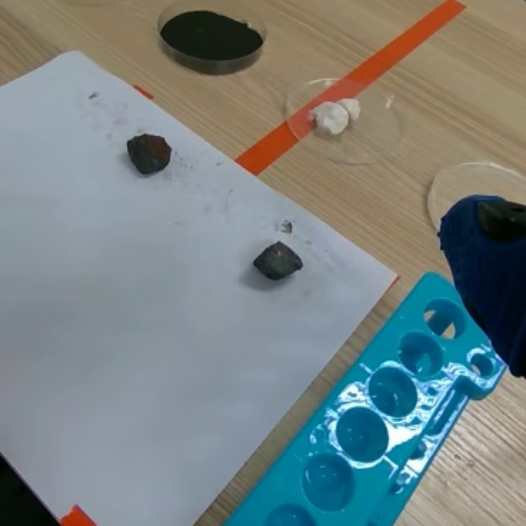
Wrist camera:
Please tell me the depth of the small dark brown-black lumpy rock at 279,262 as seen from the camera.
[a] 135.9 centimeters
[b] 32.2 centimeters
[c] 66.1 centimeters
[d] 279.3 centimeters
b
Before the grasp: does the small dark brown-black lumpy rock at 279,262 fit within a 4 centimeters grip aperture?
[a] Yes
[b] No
a
